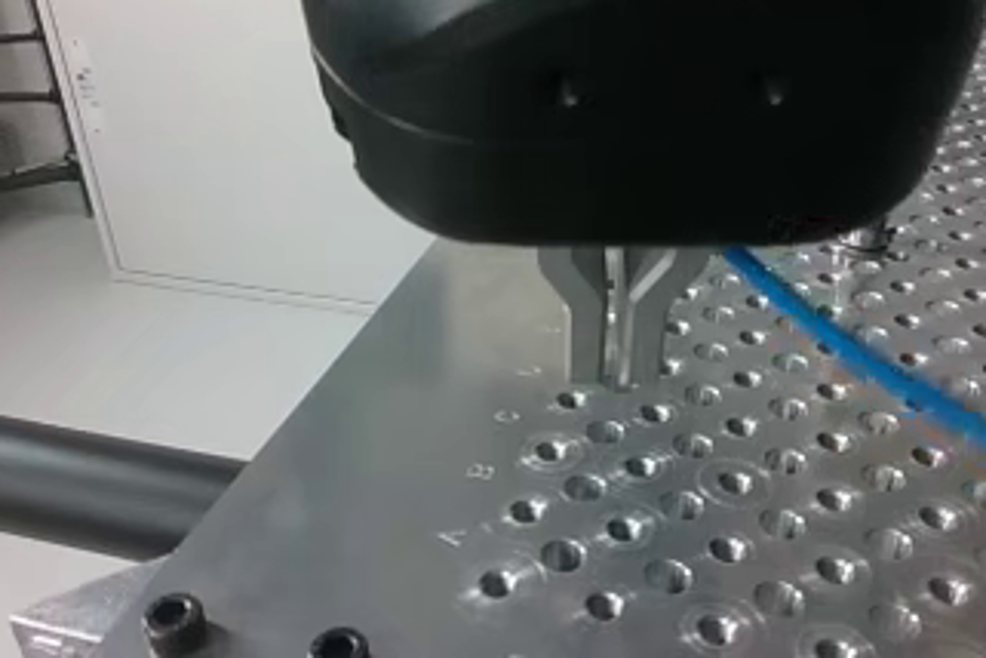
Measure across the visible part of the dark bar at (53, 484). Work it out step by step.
Actual size ≈ 3.0 cm
Edge pixels: (43, 539), (64, 427)
Apparent size = √((64 - 43)² + (539 - 427)²) = 114 px
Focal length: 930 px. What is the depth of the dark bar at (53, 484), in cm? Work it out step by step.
Depth = focal length · actual size / apparent size = 930 · 3.0 / 114 = 24.5 cm
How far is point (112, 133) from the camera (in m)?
1.508
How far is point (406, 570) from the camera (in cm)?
17.6
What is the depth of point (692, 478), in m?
0.200
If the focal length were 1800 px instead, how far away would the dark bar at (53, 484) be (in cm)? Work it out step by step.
Depth = focal length · actual size / apparent size = 1800 · 3.0 / 114 = 47.4 cm
